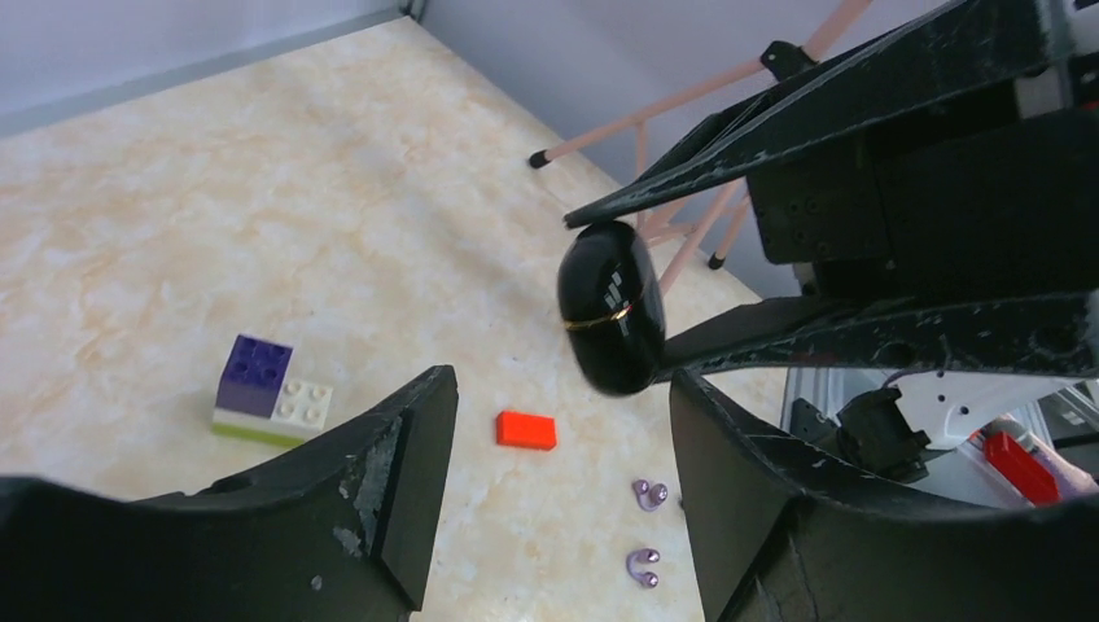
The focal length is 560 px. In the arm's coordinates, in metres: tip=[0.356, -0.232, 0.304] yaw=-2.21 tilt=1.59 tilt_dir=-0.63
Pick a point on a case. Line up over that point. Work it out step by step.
Case: pixel (612, 310)
Going straight down, the gripper lands at: (353, 617)
Gap right in the image ~ 0.004 m
Gap up in the image ~ 0.010 m
Image right, in the arm's axes = (cos(yaw), sin(yaw)) = (cos(-2.21), sin(-2.21)) = (-0.597, -0.803)
Image up, in the arm's axes = (-sin(yaw), cos(yaw)) = (0.803, -0.597)
Move = gap right * image right + gap up * image up = 0.004 * (-0.597, -0.803) + 0.010 * (0.803, -0.597) = (0.006, -0.009) m
Goal = tip + move = (0.356, -0.232) + (0.006, -0.009) = (0.362, -0.241) m
Length of the move = sqrt(0.006**2 + (-0.009)**2) = 0.011 m
Already lined up (within 0.02 m)? 0.011 < 0.02, so yes
